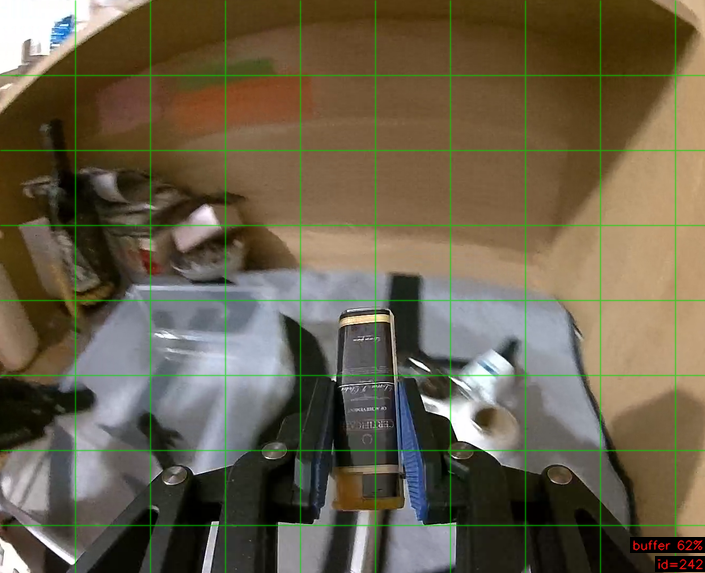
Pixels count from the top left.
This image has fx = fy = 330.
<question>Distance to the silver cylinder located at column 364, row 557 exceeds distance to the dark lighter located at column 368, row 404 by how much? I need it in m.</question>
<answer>About 0.042 m further away.</answer>
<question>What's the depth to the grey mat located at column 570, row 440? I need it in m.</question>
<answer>0.209 m, roughly.</answer>
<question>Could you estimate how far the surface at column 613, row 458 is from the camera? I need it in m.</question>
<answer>That's 0.179 m.</answer>
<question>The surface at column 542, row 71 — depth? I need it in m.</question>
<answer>It's about 0.273 m away.</answer>
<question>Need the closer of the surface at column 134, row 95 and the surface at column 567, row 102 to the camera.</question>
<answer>The surface at column 567, row 102 is nearer.</answer>
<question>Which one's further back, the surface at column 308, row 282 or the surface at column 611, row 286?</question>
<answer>That's the surface at column 308, row 282.</answer>
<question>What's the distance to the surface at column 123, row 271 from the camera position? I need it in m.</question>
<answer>It's 0.383 m away.</answer>
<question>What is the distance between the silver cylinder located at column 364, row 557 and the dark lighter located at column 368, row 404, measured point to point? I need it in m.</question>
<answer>Around 0.133 m.</answer>
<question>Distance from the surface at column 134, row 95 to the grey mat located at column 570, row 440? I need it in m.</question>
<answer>Estimated: 0.693 m.</answer>
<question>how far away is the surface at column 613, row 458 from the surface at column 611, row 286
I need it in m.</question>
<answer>Best guess: 0.157 m.</answer>
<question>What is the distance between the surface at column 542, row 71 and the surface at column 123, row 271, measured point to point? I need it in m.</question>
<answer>Around 0.600 m.</answer>
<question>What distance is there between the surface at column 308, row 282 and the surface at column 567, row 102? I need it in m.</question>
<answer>0.405 m or so.</answer>
